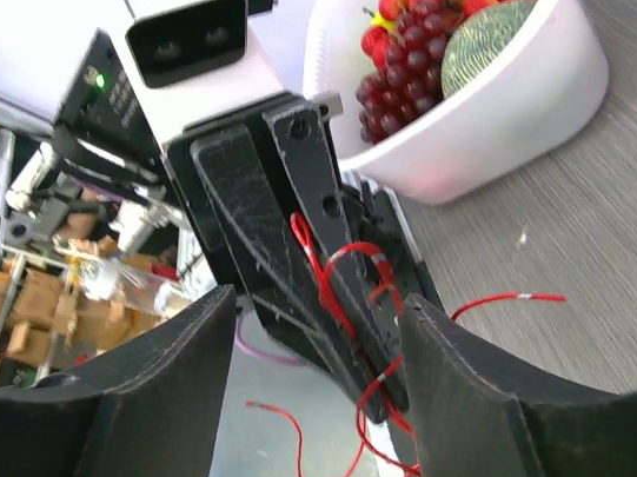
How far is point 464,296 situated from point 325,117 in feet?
0.98

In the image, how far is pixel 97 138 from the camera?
0.767ft

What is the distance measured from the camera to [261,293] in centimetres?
20.4

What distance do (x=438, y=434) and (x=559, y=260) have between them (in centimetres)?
33.3

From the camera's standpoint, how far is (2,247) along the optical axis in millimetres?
603

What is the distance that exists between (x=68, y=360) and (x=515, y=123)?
3.53 m

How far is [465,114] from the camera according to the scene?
13.77 inches

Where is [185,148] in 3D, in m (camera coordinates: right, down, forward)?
(-0.050, -0.034, 0.175)

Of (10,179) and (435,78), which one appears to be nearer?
(435,78)

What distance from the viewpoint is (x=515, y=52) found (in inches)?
12.06

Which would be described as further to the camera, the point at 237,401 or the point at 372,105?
the point at 237,401

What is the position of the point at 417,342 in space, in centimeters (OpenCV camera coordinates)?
(2.5, 2.6, 11.7)

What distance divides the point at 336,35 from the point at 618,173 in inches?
14.44

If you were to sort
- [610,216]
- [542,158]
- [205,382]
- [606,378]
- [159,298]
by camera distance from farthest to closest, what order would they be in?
[159,298] → [542,158] → [610,216] → [606,378] → [205,382]

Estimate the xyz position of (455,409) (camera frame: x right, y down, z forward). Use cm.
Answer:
(2.5, 3.2, 8.4)

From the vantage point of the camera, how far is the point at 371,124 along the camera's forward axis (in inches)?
18.79

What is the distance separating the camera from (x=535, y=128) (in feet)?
1.25

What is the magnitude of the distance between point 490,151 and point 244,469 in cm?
49.5

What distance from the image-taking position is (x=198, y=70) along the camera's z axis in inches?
7.19

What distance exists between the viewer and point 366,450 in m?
0.46

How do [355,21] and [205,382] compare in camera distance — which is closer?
[205,382]

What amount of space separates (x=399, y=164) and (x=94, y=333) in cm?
261.1

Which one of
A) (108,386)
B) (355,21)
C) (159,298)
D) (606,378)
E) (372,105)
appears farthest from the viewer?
(159,298)
